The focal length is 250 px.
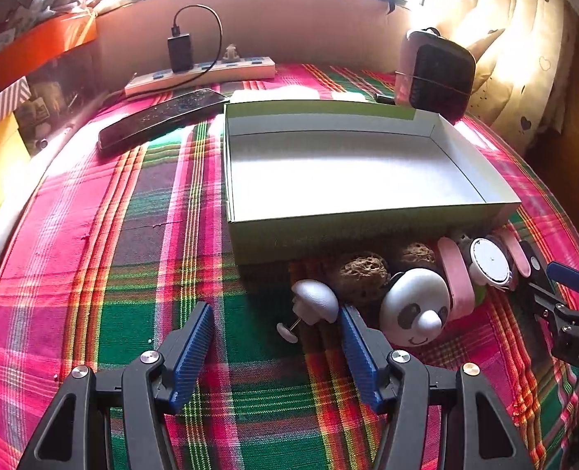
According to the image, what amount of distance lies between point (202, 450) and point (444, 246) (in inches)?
6.54

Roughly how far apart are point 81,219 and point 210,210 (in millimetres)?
116

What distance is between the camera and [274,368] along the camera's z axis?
108mm

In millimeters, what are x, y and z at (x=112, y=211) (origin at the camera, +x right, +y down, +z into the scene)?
(-137, -20, 163)

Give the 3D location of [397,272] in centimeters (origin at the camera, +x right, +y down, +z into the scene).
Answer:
(5.5, 1.9, 12.1)

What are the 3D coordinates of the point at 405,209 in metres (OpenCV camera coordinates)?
(0.063, -0.014, 0.127)

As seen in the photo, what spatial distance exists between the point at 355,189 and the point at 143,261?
0.515ft

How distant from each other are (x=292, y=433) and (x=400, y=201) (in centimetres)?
17.2

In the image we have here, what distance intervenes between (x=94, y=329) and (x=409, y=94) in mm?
402

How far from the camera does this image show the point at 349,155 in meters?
0.216

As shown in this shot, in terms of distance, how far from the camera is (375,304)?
0.118 metres

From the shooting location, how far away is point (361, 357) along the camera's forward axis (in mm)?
82

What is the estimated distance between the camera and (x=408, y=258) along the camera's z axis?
0.120 m

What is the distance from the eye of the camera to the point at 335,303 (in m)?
0.110

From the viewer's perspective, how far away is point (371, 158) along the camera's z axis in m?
0.216

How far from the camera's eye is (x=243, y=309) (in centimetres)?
12.6

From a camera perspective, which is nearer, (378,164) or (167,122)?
(378,164)

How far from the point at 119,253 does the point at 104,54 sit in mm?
554

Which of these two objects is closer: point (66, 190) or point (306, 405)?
point (306, 405)

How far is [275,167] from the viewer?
19.6 cm

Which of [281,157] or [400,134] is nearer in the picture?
[281,157]

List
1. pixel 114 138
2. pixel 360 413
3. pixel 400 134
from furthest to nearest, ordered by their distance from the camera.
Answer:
pixel 400 134 → pixel 114 138 → pixel 360 413

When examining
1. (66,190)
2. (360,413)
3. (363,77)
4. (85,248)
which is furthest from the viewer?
(363,77)
